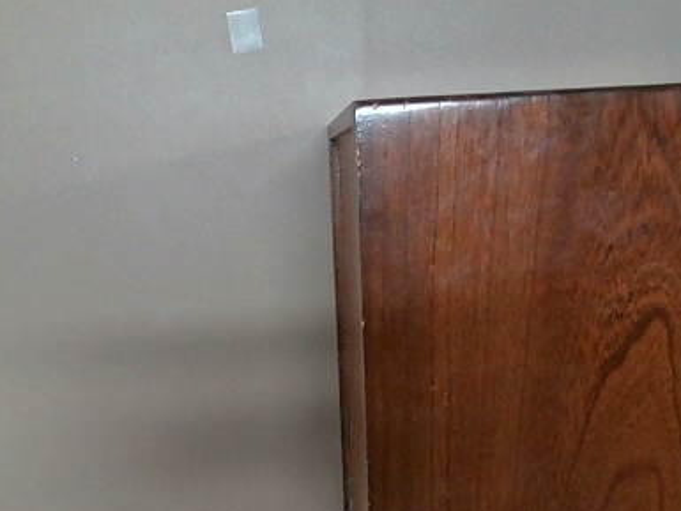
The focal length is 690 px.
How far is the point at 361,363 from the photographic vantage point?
1.220 ft

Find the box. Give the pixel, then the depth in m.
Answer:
[588, 373], 0.377 m

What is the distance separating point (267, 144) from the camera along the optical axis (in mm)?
553

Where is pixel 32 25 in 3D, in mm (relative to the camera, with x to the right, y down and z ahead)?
(-237, -177, 526)

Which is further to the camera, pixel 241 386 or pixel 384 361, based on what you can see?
pixel 241 386

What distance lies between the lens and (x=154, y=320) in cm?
56.0

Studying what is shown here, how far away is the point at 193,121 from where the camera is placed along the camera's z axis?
54.6 centimetres

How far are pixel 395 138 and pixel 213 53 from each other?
0.813 ft

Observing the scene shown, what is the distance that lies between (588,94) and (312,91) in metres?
0.246

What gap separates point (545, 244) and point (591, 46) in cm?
27.2

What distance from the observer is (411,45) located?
21.89 inches

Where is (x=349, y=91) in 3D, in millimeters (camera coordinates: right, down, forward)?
(5, -127, 555)

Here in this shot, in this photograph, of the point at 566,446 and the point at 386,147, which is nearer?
the point at 386,147

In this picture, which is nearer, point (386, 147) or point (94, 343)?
point (386, 147)

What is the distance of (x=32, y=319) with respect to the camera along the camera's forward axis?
54.9cm

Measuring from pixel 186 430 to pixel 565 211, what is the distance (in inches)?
14.38

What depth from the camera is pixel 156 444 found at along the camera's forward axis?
0.570 meters

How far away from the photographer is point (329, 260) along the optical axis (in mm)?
567
